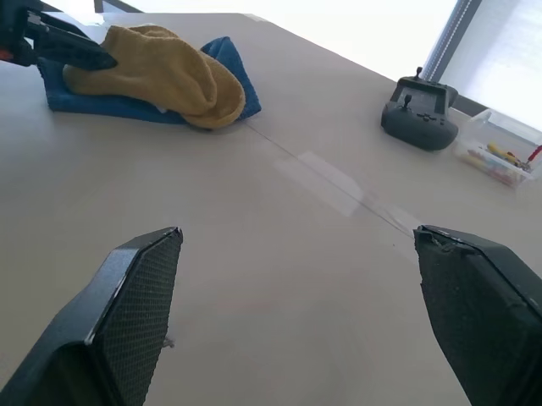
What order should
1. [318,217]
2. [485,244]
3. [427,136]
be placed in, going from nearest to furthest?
[485,244], [318,217], [427,136]

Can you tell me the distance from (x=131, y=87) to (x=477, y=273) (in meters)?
0.350

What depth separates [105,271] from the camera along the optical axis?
0.070 metres

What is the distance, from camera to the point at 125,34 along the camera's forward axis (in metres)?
0.360

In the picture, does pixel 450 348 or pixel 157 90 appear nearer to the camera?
pixel 450 348

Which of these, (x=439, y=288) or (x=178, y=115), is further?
(x=178, y=115)

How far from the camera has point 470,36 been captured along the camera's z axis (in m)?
0.669

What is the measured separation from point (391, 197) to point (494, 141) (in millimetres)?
236

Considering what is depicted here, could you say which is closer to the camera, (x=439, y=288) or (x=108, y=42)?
(x=439, y=288)

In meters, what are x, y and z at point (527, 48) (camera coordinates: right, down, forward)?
(0.492, -0.294, 0.617)

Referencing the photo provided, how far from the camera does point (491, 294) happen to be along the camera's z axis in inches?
2.52

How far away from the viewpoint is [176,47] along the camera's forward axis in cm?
35.8

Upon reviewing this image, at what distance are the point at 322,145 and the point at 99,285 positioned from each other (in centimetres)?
33.5

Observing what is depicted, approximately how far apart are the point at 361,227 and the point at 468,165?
9.19 inches

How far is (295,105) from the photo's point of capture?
0.444 meters

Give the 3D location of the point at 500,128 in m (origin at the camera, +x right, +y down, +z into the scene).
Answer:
(0.326, -0.106, 0.456)

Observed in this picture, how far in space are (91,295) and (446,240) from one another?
8.2 cm

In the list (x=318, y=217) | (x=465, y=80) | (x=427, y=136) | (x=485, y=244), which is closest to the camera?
(x=485, y=244)

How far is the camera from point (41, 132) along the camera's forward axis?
0.963 ft

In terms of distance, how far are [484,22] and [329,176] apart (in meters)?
0.589

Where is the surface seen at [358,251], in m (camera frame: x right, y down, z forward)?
(0.072, 0.037, 0.259)

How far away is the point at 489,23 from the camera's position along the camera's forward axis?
64.3cm

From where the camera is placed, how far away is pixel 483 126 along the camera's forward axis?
0.456 metres
